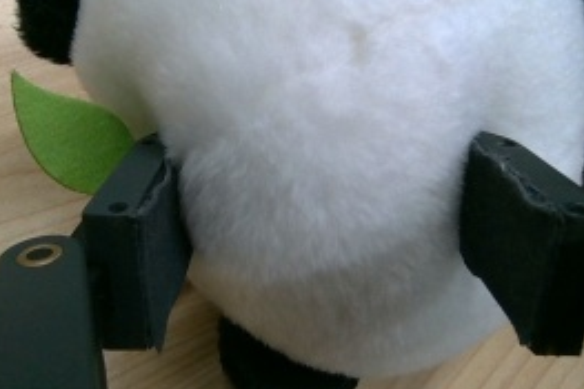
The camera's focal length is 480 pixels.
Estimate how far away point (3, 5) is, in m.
0.18
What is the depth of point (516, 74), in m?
0.10
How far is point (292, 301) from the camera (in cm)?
10.5
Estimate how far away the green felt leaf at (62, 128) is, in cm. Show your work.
Real size: about 1.9 cm
Opposite edges: (42, 168), (77, 99)
Size in the image = sqrt((77 - 42)^2 + (168 - 99)^2) = 77 px
Distance = focal length * real size / size in the image = 480 * 1.9 / 77 = 11.8 cm
